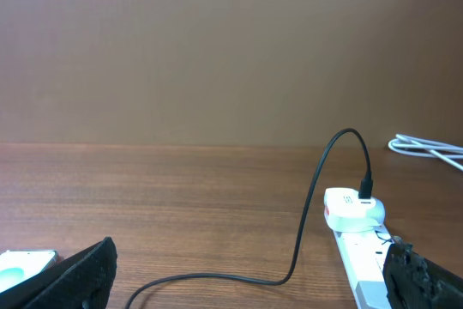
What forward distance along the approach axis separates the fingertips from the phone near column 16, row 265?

15.8 centimeters.

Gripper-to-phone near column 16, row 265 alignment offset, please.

26.7 centimeters left, then 17.4 centimeters down.

